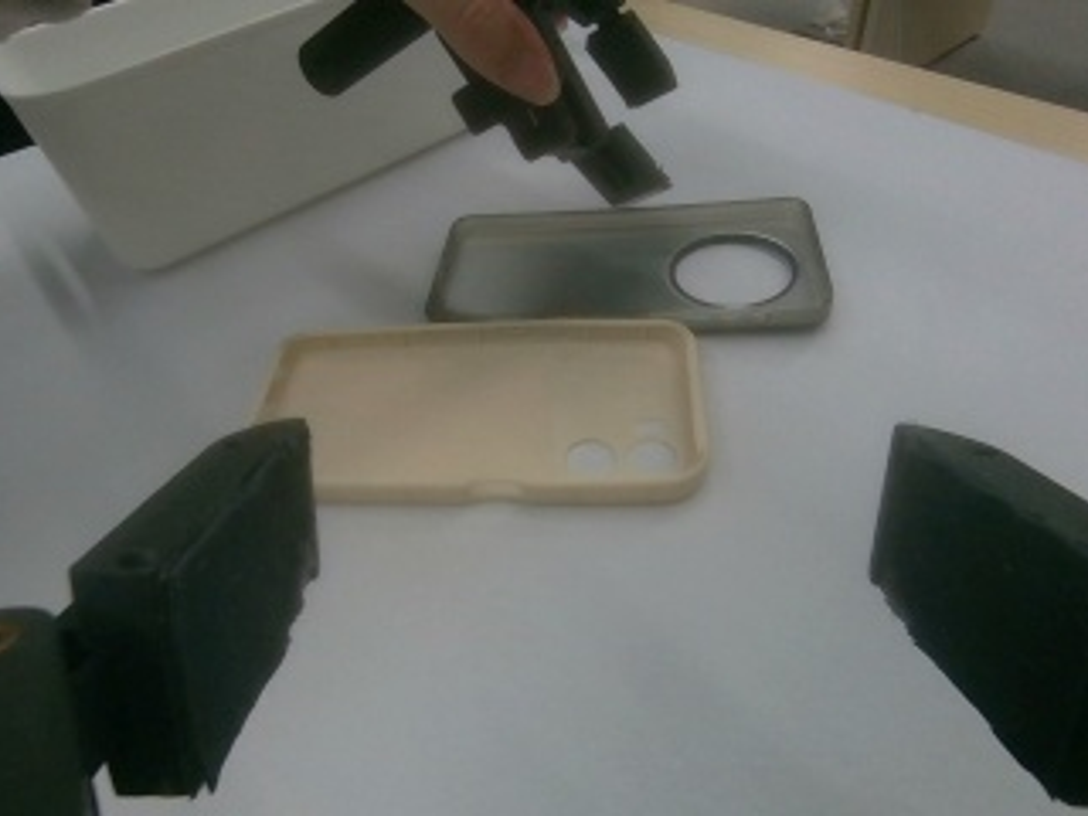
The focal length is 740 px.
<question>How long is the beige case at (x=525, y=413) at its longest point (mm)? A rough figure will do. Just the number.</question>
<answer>168</answer>
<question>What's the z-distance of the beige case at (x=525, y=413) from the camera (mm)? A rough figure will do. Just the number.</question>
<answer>273</answer>
